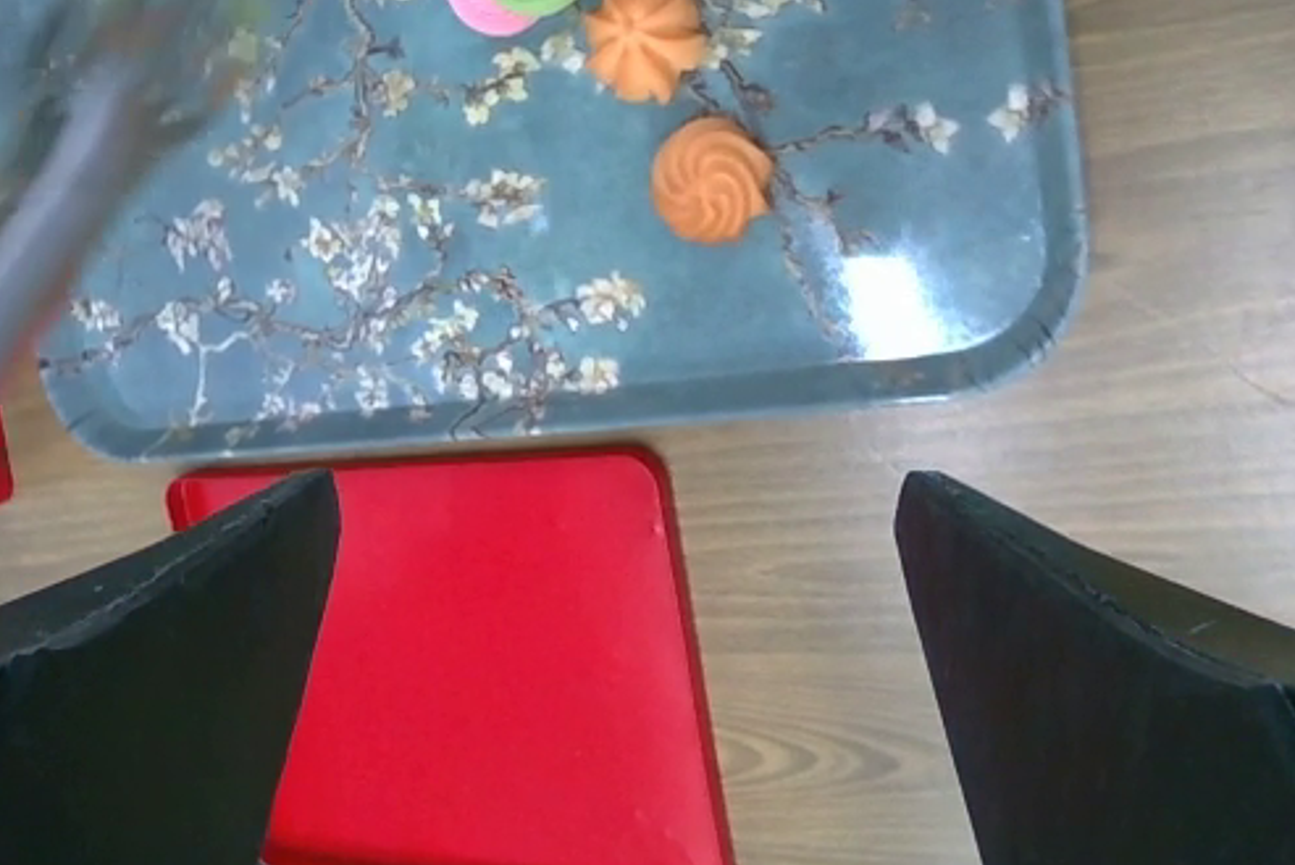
Reading this image like a line of Arabic text, which would you reach first, the orange swirl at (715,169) or the red square lid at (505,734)? -> the orange swirl
Suppose a coordinate system puts the orange swirl at a lower x than the red square lid. Toward which image side, left or right, does x increase? -> left
Which way does the blue flowered tray at (416,248) travel if it's shoved outward, away from the photo's middle, left or right? -> left
Where should a robot be, right or left of the blue flowered tray at (416,248), to push it away from the side edge of the picture it's nearest? -> left
